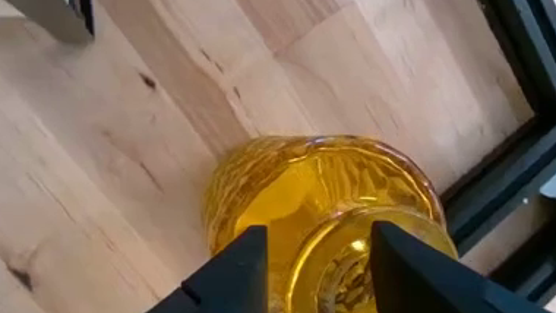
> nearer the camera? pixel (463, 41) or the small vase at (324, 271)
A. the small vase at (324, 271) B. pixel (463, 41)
A. the small vase at (324, 271)
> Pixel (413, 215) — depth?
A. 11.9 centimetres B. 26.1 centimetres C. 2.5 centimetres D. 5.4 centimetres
A. 11.9 centimetres
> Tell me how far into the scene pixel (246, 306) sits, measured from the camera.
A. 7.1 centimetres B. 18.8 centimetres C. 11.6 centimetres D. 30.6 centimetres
A. 7.1 centimetres
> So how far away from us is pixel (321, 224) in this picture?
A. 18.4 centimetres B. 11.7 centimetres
B. 11.7 centimetres
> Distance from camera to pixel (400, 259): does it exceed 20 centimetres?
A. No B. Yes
A. No
